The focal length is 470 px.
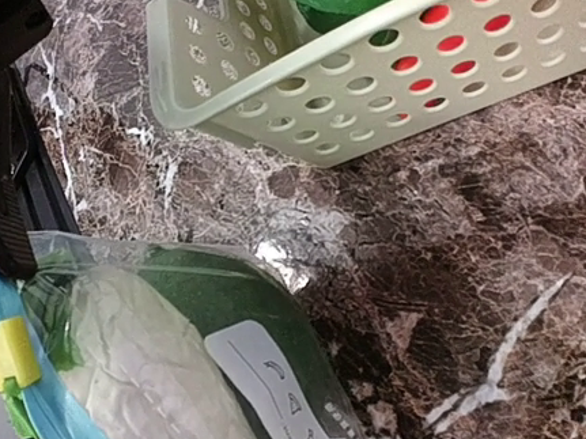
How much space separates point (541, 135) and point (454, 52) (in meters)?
0.055

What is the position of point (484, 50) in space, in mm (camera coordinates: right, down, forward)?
(57, -49, 124)

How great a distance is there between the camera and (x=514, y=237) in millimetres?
152

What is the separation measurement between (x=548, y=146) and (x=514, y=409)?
0.092 m

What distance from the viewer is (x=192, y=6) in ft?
0.541

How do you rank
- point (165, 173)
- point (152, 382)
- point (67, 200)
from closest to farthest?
point (152, 382), point (165, 173), point (67, 200)

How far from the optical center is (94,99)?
12.73 inches

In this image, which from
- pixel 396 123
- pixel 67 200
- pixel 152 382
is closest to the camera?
pixel 152 382

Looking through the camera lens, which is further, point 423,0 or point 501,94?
point 501,94

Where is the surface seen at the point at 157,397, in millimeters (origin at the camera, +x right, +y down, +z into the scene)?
(-28, 38, 90)

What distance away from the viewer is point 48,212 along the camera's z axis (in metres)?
0.330

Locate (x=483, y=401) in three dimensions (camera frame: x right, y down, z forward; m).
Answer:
(0.068, 0.062, 0.146)

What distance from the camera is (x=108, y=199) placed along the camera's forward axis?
0.939 ft

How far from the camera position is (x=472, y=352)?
15.2cm

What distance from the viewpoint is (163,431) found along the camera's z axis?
8.7cm

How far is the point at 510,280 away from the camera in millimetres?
150

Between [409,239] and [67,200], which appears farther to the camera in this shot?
[67,200]

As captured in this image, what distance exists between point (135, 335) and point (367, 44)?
9.1cm

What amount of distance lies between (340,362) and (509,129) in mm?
110

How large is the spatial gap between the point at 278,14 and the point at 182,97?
0.354 ft

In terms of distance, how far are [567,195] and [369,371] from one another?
3.85 inches

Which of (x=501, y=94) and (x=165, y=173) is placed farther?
(x=165, y=173)

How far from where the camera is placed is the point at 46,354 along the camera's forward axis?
0.085m
